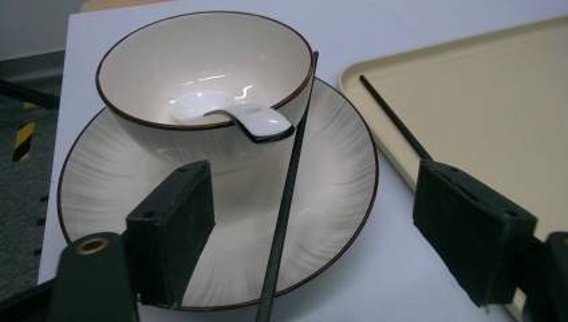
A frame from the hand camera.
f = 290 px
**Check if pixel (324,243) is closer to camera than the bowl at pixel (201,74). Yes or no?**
yes

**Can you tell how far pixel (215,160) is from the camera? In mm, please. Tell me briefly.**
In camera coordinates, pixel (215,160) has a depth of 146 millimetres.

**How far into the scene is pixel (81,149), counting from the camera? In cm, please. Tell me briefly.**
Looking through the camera, pixel (81,149) is about 17.5 centimetres away.

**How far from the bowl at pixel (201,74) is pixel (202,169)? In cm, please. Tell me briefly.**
The direct distance between pixel (202,169) and the bowl at pixel (201,74) works out to 13.8 centimetres.

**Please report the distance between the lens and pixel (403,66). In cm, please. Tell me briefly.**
Relative to the camera, pixel (403,66) sits at a depth of 28.0 centimetres.

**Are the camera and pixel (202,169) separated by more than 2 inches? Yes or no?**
yes

